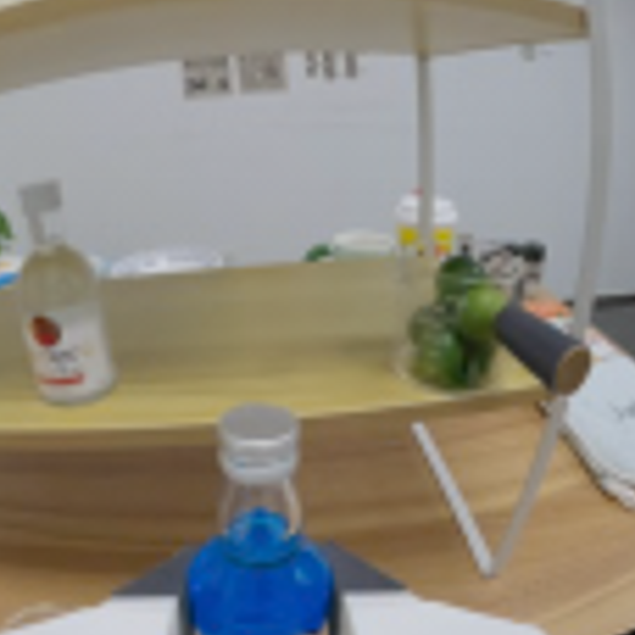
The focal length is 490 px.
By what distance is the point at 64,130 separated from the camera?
170.7cm

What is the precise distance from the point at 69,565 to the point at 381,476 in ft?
0.83

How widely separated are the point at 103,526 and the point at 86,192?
1.84 metres

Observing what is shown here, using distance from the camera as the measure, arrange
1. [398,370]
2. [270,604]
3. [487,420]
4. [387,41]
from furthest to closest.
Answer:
[487,420] → [387,41] → [398,370] → [270,604]

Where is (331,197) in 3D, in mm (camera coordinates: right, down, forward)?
(68, -509, 2037)

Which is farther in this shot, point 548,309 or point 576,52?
point 576,52

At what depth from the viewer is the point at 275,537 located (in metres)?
0.09

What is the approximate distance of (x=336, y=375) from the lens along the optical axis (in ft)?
0.74

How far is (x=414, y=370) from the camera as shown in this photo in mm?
216

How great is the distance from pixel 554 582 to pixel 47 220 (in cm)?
37.1

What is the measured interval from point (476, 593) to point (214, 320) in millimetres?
248

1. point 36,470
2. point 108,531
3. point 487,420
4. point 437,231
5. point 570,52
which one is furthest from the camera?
point 570,52

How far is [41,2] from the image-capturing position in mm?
114

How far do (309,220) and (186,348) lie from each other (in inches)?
73.32

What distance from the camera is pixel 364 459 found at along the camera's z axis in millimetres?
403

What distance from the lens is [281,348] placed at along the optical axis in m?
0.25

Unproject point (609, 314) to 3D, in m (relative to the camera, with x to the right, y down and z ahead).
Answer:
(1.746, -0.014, 2.500)

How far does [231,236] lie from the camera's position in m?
2.03

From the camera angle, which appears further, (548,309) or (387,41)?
(548,309)

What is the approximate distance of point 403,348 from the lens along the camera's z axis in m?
0.22

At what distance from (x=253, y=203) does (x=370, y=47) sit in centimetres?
175.5

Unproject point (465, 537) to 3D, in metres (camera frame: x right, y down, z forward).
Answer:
(0.112, 0.159, 0.319)

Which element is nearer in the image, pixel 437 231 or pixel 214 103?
pixel 437 231
